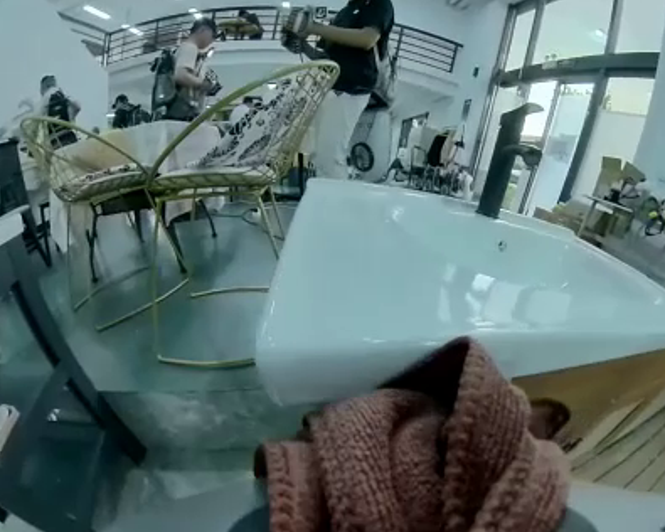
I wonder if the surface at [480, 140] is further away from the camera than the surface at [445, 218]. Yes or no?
Yes.

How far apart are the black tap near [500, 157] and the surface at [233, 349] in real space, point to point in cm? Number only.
78.9

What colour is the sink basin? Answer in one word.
White

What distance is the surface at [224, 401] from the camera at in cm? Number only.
59.0

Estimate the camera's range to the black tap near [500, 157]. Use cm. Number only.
35.3

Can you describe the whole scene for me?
This is a bright, high-ceilinged indoor space with a railed balcony above and tall glass doors on the right. A basin with a tap stands near the middle, with a knitted cloth in front of it and wire-frame chairs to the left. Several people are in the background, some of them wearing backpacks or holding equipment.

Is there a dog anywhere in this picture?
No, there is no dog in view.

